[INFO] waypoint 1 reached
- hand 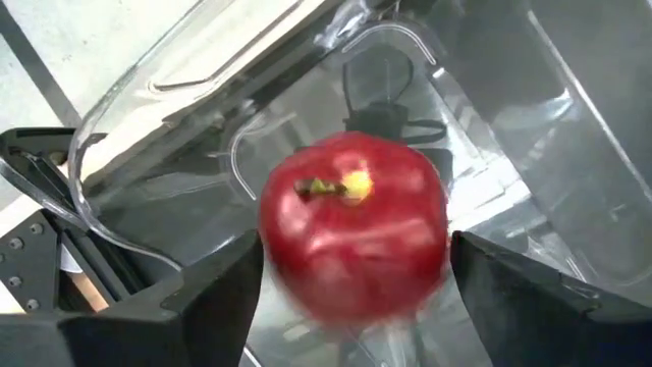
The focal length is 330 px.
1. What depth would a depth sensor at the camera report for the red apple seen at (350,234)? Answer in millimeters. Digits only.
92
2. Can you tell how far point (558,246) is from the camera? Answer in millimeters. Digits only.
205
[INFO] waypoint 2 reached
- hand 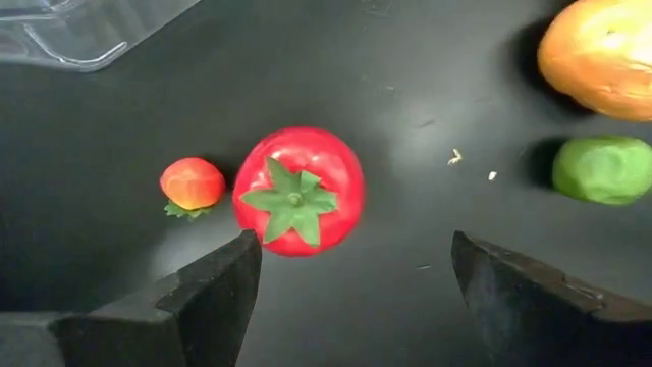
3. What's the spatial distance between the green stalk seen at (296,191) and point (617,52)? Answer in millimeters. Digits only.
180
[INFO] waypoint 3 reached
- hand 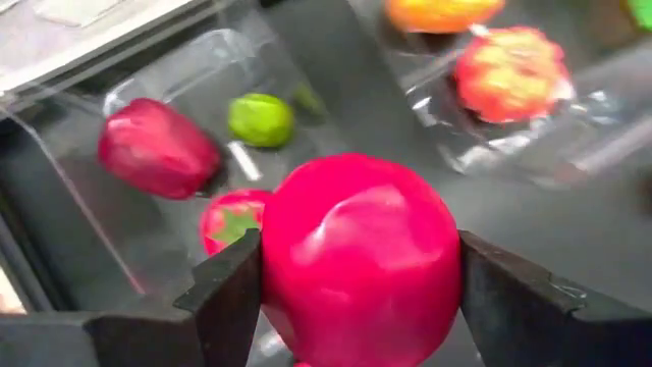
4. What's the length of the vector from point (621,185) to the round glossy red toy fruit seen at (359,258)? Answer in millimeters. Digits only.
378
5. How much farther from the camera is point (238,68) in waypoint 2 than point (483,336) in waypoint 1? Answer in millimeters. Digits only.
111
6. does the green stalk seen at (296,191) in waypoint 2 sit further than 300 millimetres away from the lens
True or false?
False
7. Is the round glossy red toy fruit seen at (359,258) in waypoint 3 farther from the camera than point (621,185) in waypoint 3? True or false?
False
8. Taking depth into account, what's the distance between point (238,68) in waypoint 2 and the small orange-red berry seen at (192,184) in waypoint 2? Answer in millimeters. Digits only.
76
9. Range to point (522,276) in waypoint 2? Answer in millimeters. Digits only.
73
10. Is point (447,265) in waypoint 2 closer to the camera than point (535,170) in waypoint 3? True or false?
True
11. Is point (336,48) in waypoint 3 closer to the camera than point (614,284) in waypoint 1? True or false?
False
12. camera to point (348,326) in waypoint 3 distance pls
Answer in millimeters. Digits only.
84
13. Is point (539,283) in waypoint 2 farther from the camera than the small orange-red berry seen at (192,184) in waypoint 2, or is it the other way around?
small orange-red berry seen at (192,184) in waypoint 2
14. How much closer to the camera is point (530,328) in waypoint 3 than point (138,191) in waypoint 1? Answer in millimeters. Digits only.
165
